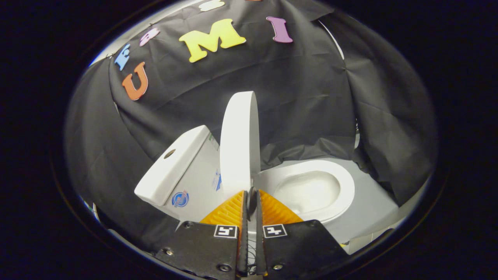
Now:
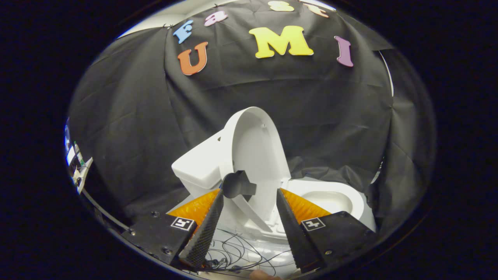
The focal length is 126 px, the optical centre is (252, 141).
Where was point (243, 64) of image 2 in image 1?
[181, 73]
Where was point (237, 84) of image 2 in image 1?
[181, 94]
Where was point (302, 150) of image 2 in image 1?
[272, 135]
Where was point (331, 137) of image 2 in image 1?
[294, 116]
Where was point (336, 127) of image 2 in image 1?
[295, 105]
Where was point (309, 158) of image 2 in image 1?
[281, 143]
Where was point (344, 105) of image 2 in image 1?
[295, 81]
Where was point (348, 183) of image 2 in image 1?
[330, 155]
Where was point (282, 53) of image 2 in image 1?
[215, 49]
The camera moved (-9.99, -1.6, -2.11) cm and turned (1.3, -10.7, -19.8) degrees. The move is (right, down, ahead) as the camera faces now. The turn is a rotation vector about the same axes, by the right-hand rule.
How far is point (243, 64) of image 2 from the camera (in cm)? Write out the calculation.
Match in image 1: (181, 73)
Lens distortion: too large to triangulate
Depth by eye ≈ 75.8 cm
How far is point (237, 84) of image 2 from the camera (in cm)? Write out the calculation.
Match in image 1: (181, 94)
Lens distortion: too large to triangulate
Depth by eye ≈ 87.4 cm
